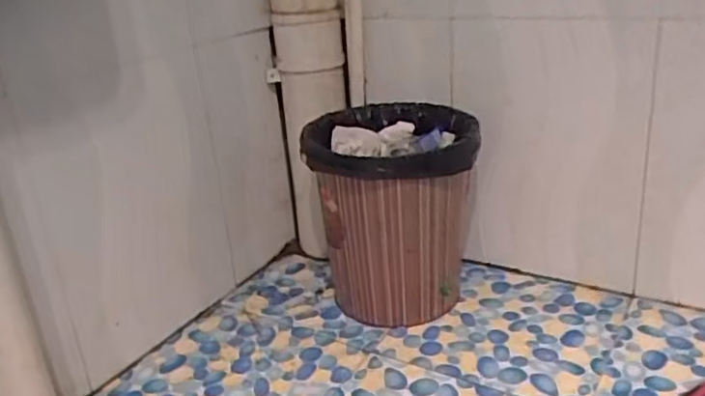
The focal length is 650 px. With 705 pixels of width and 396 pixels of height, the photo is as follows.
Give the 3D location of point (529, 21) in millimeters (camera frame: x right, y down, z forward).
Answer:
(272, -271, 1006)

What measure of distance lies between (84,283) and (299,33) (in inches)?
20.53

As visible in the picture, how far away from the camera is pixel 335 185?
0.90 metres

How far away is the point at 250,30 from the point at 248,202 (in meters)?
0.30

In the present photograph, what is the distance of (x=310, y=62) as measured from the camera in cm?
111.2

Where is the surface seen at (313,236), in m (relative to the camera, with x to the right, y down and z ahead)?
(-0.072, 0.071, 1.210)

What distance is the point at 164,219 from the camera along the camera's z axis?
1.00 metres

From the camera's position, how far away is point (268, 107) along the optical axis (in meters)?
1.15

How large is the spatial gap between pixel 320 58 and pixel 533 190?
420 millimetres

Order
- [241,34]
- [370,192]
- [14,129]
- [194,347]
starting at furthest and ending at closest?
[241,34] → [194,347] → [370,192] → [14,129]

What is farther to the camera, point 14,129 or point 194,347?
point 194,347

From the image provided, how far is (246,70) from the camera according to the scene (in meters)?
1.11

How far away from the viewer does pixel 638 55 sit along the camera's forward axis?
3.130ft

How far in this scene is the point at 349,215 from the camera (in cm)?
92.7

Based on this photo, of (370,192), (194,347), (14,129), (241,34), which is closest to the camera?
(14,129)

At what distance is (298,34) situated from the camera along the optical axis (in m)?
1.09

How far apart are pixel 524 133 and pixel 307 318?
1.480ft

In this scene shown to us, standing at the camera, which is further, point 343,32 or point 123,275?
point 343,32

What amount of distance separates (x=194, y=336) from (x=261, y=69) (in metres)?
0.46

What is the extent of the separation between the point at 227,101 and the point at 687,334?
780mm

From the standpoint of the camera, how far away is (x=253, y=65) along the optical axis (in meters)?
1.11

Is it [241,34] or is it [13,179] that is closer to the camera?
[13,179]

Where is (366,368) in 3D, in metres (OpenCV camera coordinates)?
(0.020, 0.239, 0.917)
